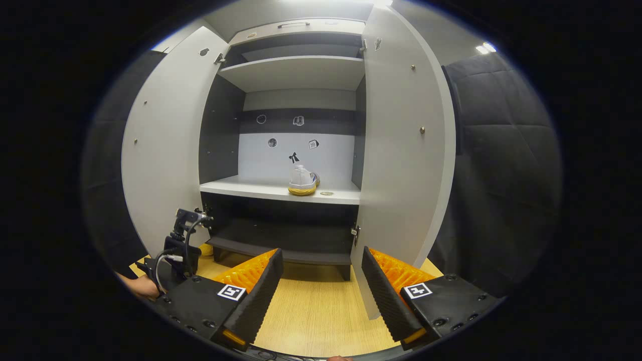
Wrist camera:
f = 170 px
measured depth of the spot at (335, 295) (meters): 0.351
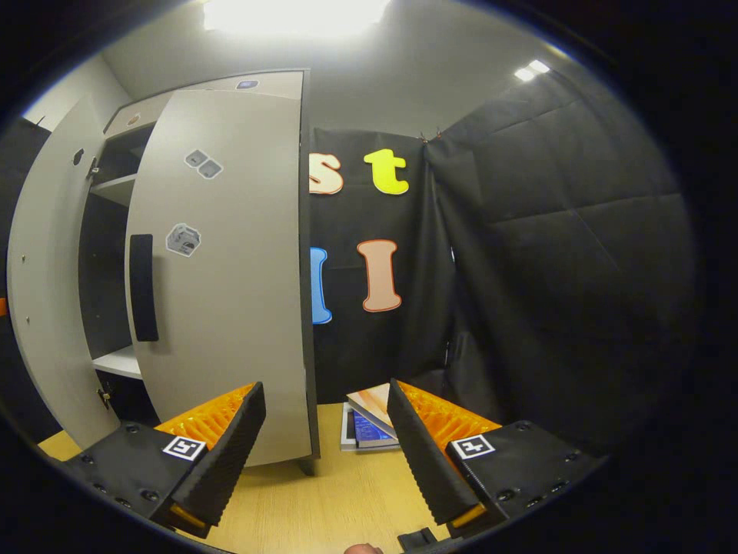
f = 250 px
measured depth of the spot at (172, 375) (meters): 0.223
